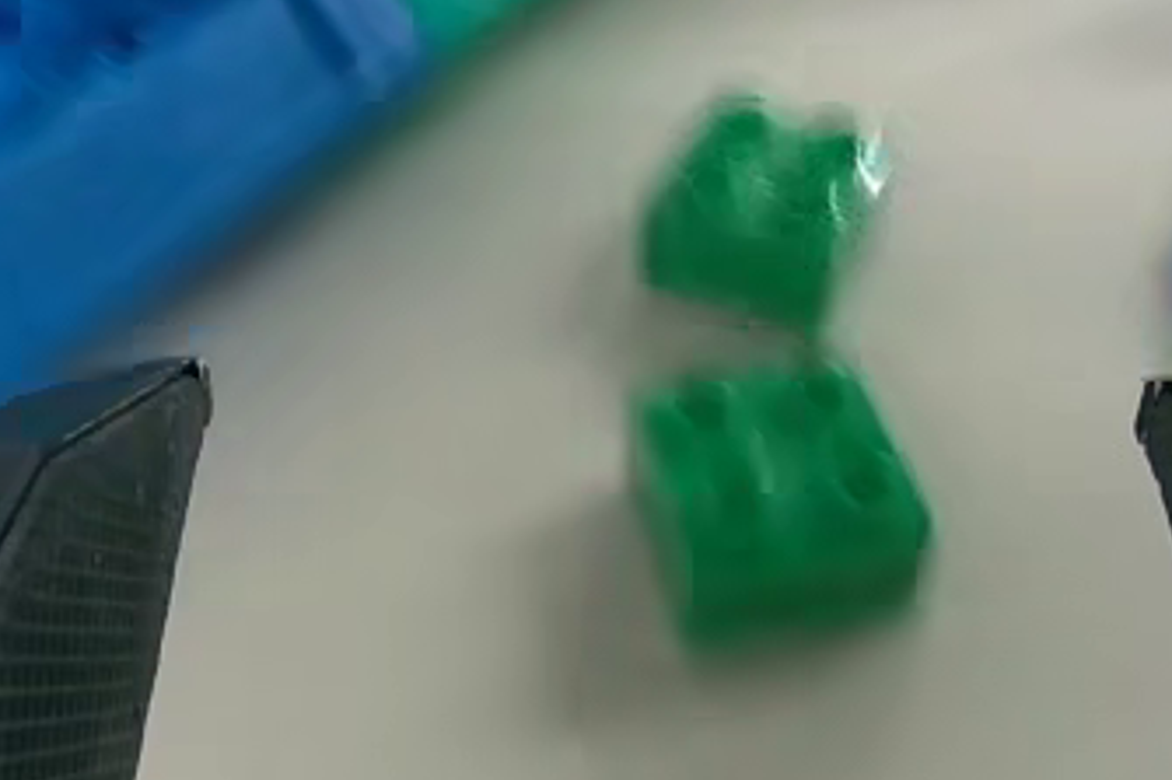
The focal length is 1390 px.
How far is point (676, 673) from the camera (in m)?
0.16
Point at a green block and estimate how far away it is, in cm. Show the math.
Position in the image: (785, 515)
Endpoints: (650, 520), (912, 481)
Apparent size = √((912 - 650)² + (520 - 481)²) = 265 px
True size ≈ 3.2 cm
Depth = focal length · true size / apparent size = 1390 · 3.2 / 265 = 16.8 cm
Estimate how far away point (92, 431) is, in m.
0.08
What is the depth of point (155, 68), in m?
0.19
